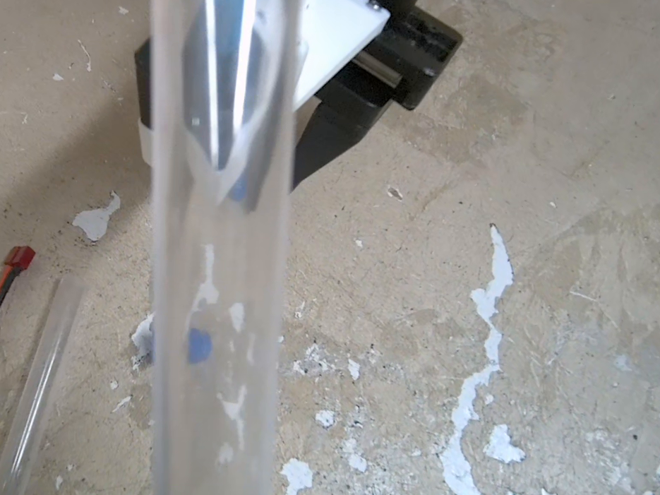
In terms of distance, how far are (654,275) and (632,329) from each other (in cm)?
3.4

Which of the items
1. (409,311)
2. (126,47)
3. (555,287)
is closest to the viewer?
(409,311)

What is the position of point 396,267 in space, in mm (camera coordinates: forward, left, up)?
(268, -31, -10)

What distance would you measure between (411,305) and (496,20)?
0.212 m

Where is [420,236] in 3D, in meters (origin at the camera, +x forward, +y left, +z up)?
(0.279, -0.044, 0.005)

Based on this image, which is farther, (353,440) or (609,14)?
(609,14)

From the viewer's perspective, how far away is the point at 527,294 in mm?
276

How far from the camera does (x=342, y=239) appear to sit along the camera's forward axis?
269 mm

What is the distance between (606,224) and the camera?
30.5 centimetres

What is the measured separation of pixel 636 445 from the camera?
25.1 centimetres

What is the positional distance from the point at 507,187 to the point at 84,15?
29.5 centimetres

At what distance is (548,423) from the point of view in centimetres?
24.7

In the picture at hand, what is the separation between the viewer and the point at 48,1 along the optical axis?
0.314 metres

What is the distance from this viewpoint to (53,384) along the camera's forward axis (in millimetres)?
200

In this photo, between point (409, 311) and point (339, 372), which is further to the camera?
point (409, 311)

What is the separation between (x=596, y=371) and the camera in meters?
0.264

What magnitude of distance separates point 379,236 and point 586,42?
203 millimetres

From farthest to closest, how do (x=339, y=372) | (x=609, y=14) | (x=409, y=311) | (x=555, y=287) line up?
1. (x=609, y=14)
2. (x=555, y=287)
3. (x=409, y=311)
4. (x=339, y=372)

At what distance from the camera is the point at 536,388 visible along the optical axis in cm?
25.3

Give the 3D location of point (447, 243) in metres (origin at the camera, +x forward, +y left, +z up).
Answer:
(0.281, -0.058, 0.001)

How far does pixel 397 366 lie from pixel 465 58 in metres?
0.203

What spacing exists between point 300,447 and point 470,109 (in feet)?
0.716

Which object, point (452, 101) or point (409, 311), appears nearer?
point (409, 311)
